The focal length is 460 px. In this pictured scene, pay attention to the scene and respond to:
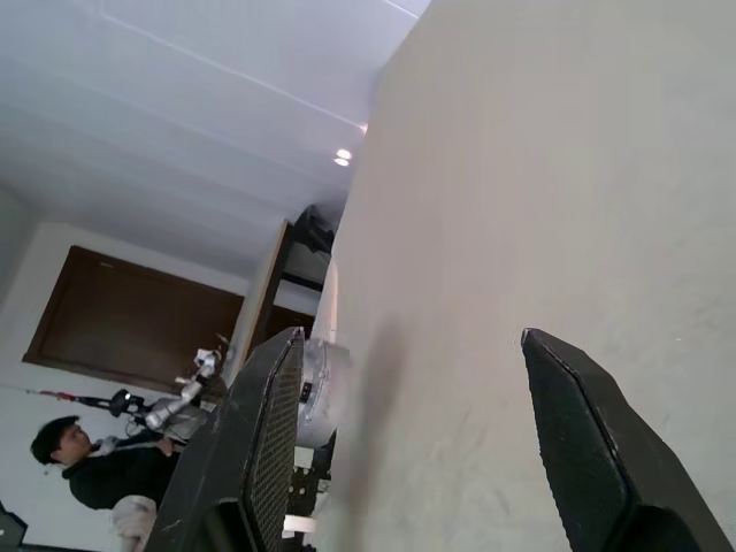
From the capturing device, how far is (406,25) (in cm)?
90.4

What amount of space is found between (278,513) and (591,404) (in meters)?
0.058

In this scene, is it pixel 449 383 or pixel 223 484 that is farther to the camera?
pixel 449 383

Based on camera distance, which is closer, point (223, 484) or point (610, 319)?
point (223, 484)

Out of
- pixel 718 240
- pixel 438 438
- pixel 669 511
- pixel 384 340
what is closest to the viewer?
pixel 669 511

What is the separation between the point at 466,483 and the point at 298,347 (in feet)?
0.644

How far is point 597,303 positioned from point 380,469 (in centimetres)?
23.8

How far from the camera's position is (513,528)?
0.213 meters

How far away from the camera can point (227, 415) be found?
77 millimetres

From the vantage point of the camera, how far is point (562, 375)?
0.087 m

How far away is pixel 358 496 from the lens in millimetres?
395

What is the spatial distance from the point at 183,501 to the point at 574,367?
0.071m

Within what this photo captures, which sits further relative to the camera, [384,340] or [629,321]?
[384,340]

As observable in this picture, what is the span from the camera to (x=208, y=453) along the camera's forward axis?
0.070m

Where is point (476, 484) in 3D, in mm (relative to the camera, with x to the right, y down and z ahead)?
(62, 114, 248)

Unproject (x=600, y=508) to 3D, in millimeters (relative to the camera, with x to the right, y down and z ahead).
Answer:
(38, 37, 71)

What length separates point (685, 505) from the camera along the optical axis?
0.062m

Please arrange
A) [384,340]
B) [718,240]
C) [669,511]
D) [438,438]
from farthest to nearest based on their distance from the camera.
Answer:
[384,340] > [438,438] > [718,240] > [669,511]

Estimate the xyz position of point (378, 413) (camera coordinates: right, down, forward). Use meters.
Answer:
(0.014, 0.124, 0.410)

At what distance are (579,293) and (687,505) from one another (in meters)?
0.170

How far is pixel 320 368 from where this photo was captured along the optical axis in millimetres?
371

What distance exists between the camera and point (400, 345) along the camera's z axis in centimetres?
41.2

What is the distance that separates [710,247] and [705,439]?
0.228 ft
